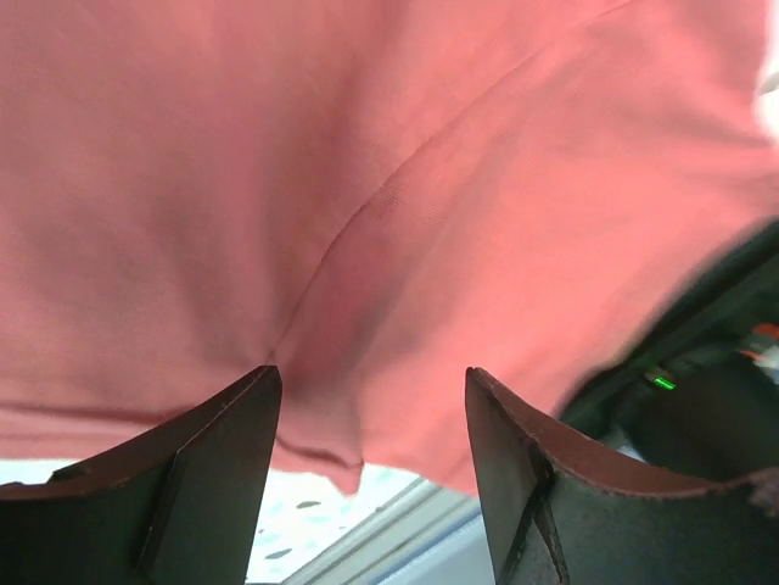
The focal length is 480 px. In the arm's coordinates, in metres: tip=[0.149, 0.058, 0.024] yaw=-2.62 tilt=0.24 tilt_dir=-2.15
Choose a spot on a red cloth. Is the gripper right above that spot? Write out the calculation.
Red cloth: pixel (374, 198)
Where the gripper would land: (363, 342)
Gap right in the picture ≈ 0.005 m
Gap up in the picture ≈ 0.053 m
Picture right, in the arm's axes = (cos(yaw), sin(yaw)) = (cos(-2.62), sin(-2.62)) = (-0.867, -0.498)
Picture up, in the arm's axes = (-sin(yaw), cos(yaw)) = (0.498, -0.867)
Move = gap right × picture right + gap up × picture up = 0.005 × (-0.867, -0.498) + 0.053 × (0.498, -0.867) = (0.022, -0.048) m
New position = tip + move = (0.149, 0.058) + (0.022, -0.048) = (0.171, 0.010) m
Length of the move = √(0.022² + (-0.048)²) = 0.053 m
Lined up (within 0.02 m)? 0.053 ≥ 0.02, so no
